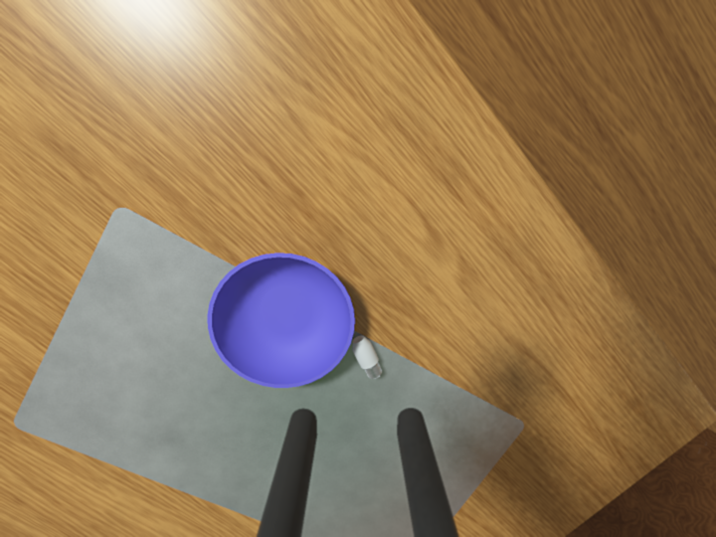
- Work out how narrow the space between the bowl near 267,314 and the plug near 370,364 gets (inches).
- 0.6 inches
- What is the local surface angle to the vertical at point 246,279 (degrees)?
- 45 deg
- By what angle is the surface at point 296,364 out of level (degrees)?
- 51 deg
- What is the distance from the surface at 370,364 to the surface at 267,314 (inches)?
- 3.8 inches
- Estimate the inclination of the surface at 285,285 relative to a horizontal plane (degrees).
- 0 deg
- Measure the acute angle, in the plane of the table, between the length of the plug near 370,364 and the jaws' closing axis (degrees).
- 66 deg
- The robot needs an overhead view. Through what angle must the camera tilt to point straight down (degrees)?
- 15 deg
